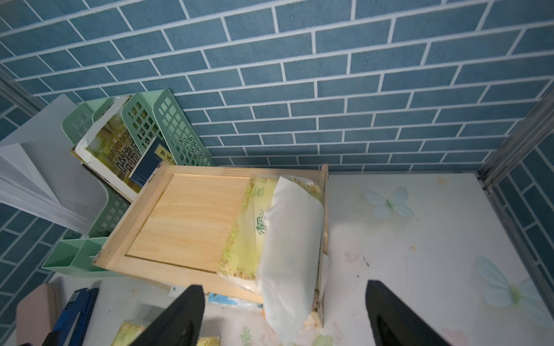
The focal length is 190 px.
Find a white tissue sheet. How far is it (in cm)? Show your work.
Location: (287, 269)
Edges: (261, 256), (317, 264)
Span in pixels = sqrt((317 - 261)^2 + (264 - 256)^2) = 57 px
True span ≈ 5.8 cm
Depth = focal length * true span / span in pixels = 190 * 5.8 / 57 = 19.3 cm
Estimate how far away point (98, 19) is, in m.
0.375
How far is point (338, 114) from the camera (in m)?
0.453
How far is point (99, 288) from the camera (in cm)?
50.3
